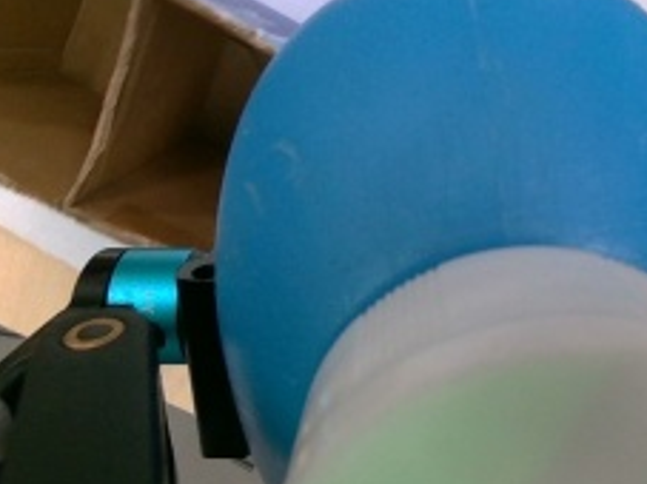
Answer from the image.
Relative to the camera, the inner divider at 115,95 sits at a depth of 0.24m.
Seen from the camera, the point at 121,474 lies at a depth of 0.07m.
The point at 166,269 lies at roughly 0.11m from the camera.
The distance between the lens and the point at 531,118 is 0.08m.
Relative to the camera, the point at 337,103 sits at a depth of 0.09m.
With the point at 29,374 set to zero depth, the point at 41,9 sits at 0.28m.
The point at 531,118 lies at a distance from the inner divider at 115,95 of about 0.20m.
The z-distance from the camera to the point at 260,377 is 0.09m.
